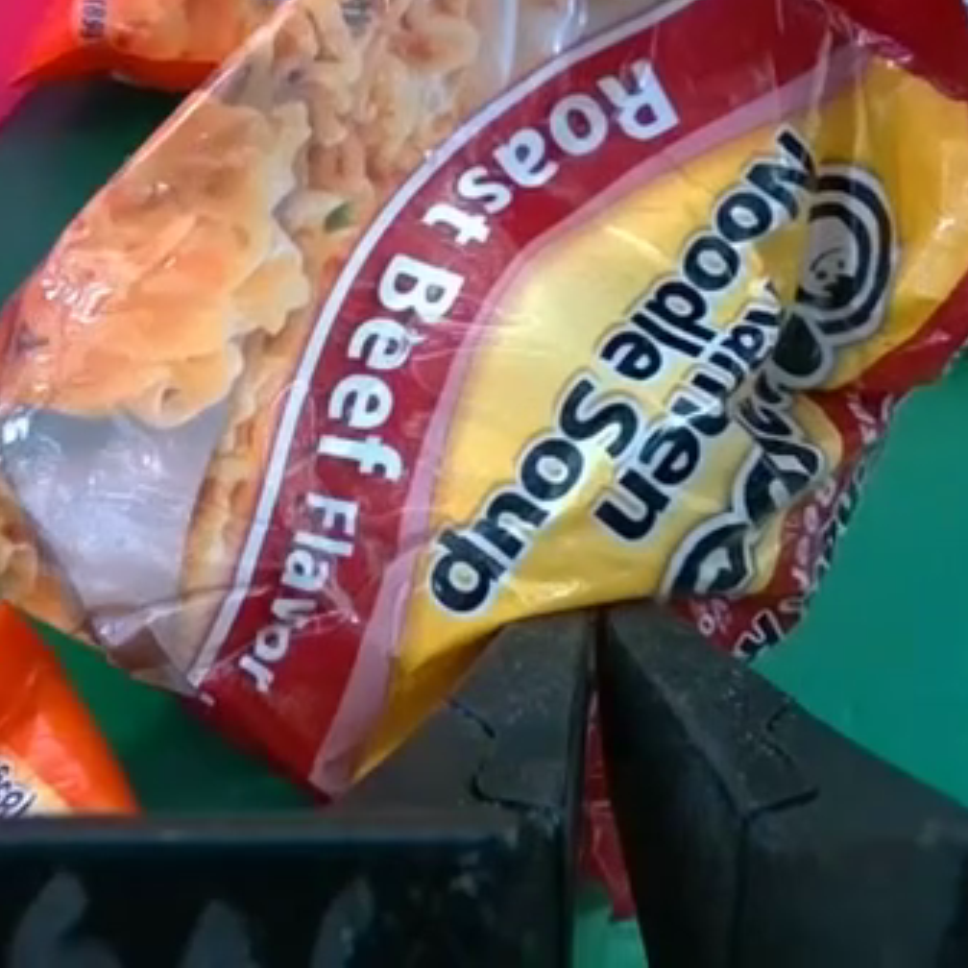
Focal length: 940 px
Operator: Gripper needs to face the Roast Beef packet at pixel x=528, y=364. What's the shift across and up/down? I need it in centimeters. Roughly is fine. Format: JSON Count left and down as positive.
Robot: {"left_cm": 1, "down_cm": -3}
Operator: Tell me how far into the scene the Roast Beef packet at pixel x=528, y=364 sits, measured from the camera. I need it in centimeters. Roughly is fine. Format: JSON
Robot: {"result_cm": 10}
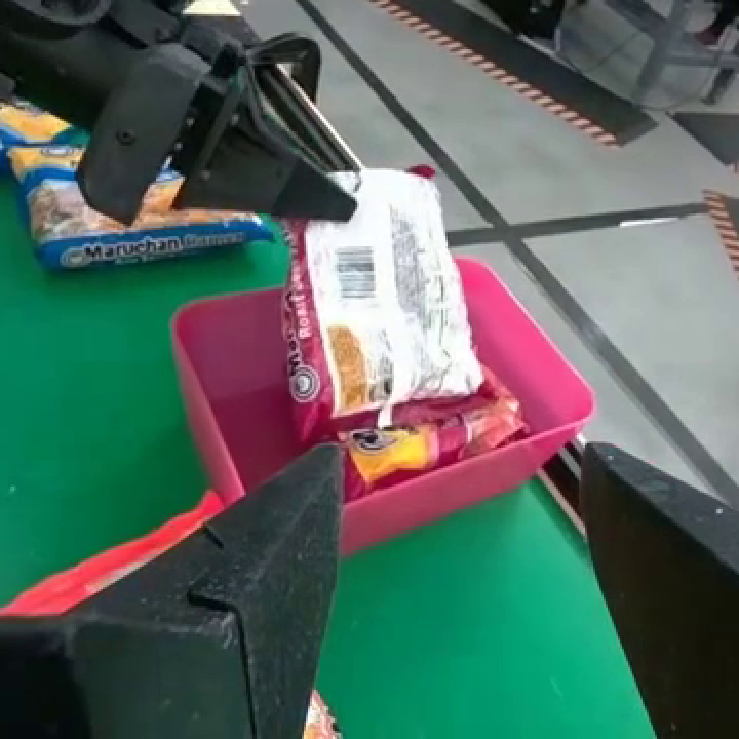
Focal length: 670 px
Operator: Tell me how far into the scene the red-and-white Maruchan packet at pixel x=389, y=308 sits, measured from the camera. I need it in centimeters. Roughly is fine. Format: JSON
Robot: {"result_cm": 32}
